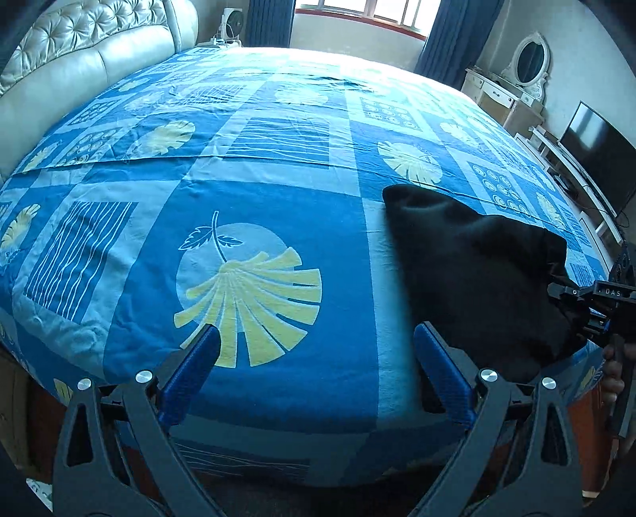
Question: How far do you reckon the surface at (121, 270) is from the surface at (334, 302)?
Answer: Around 202 millimetres, point to point.

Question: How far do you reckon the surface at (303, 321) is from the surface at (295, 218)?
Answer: Around 108 millimetres, point to point.

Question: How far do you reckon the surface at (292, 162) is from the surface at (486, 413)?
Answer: Around 317 millimetres, point to point.

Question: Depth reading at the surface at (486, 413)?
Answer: Roughly 46 millimetres from the viewpoint.

